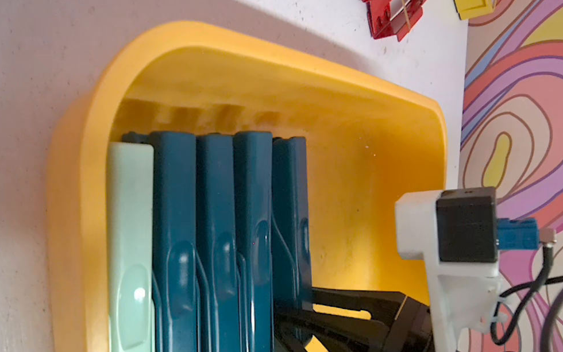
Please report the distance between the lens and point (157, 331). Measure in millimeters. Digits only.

167

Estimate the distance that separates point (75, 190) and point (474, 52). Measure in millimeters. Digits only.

766

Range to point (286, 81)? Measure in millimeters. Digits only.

205

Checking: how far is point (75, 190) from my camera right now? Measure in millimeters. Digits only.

107

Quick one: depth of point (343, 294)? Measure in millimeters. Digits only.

265

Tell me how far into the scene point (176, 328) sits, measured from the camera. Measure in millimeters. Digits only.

172

